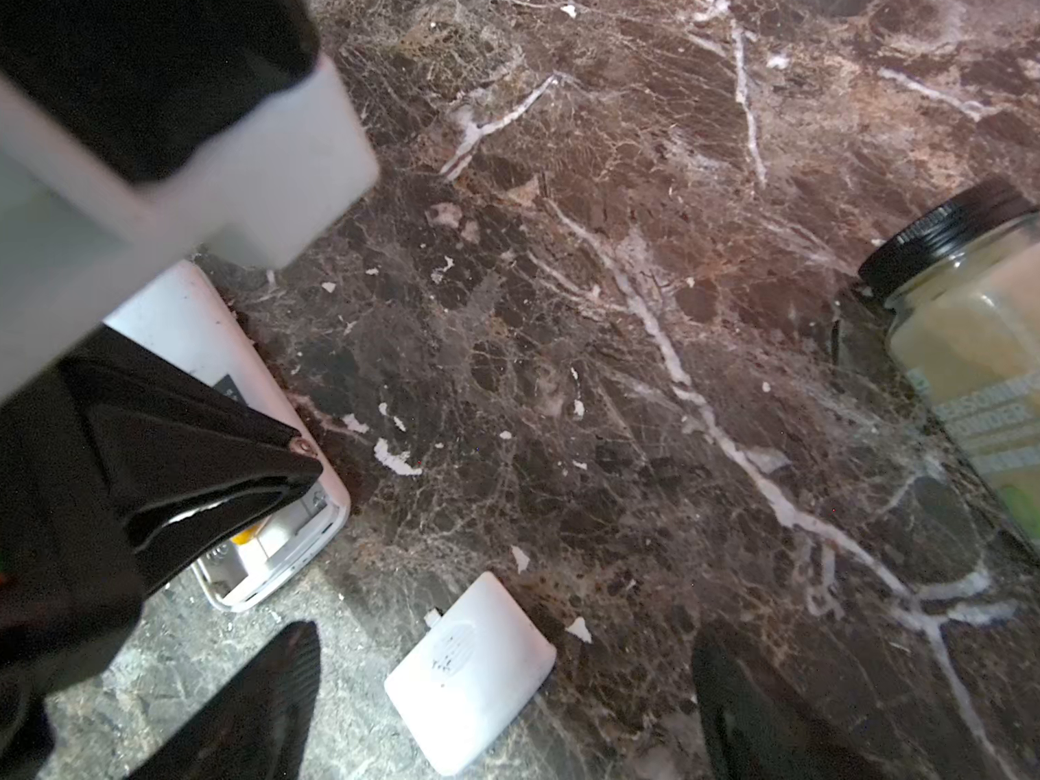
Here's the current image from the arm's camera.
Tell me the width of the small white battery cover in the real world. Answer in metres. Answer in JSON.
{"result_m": 0.050}
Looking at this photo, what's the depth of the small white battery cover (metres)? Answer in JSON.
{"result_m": 0.147}
